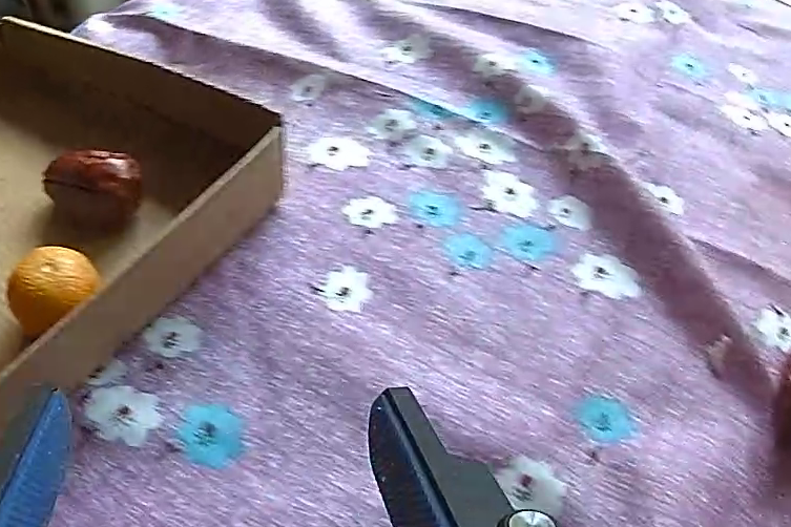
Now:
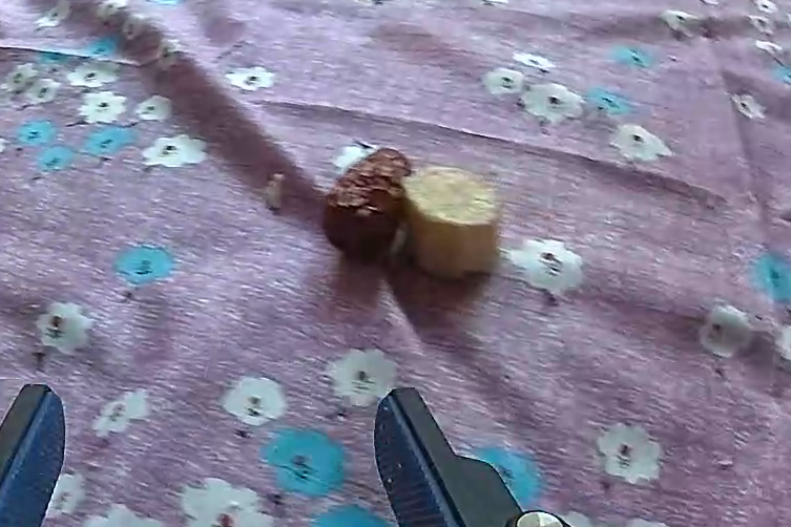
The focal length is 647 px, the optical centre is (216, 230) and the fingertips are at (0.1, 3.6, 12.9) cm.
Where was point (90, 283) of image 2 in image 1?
[557, 437]
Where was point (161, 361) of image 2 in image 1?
out of view
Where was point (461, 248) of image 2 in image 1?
out of view
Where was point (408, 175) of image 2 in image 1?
out of view
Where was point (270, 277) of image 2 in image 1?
[724, 454]
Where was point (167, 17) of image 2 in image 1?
[561, 96]
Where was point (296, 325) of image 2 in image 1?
[746, 511]
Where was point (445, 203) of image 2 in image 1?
out of view
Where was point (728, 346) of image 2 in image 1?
out of view
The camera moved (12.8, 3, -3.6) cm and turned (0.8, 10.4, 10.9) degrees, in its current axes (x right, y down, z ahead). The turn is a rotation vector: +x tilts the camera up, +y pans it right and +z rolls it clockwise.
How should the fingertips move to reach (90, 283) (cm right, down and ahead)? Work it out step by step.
Match in image 1: (557, 437)
Lens distortion: too large to triangulate
Depth by eye ≈ 22.8 cm
Right of the camera = (x - centre x) * depth / focal length = (90 - 216) * 22.8 / 647 = -4.4 cm
Down from the camera = (y - centre y) * depth / focal length = (283 - 230) * 22.8 / 647 = 1.9 cm
Offset = (right, down, depth) - fingertips = (-4.4, 1.9, 22.8) - (0.1, 3.6, 12.9) = (-4.5, -1.7, 9.9) cm
Between the fingers? no
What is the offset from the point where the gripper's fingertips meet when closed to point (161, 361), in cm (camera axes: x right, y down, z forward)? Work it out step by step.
Match in image 1: out of view, so can't triangulate
Depth by eye ≈ 20.0 cm
Right of the camera = (x - centre x) * depth / focal length = (161 - 216) * 20.0 / 647 = -1.7 cm
Down from the camera = (y - centre y) * depth / focal length = (361 - 230) * 20.0 / 647 = 4.0 cm
Offset = (right, down, depth) - fingertips = (-1.7, 4.0, 20.0) - (0.1, 3.6, 12.9) = (-1.8, 0.4, 7.1) cm
Between the fingers? no
